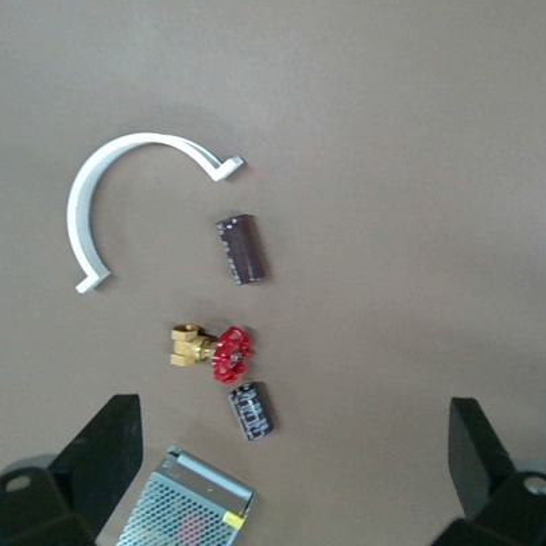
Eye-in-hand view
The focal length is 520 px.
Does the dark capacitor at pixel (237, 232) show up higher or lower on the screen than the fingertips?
Higher

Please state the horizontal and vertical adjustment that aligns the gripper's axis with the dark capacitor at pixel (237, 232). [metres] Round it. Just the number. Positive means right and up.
-0.07, 0.03

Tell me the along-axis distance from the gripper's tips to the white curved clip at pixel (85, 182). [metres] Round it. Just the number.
0.33

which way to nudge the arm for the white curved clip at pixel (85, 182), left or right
left

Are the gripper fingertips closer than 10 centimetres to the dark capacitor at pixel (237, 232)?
No

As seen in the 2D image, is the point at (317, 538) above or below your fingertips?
Below

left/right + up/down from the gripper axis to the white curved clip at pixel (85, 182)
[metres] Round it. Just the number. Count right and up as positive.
-0.22, 0.08

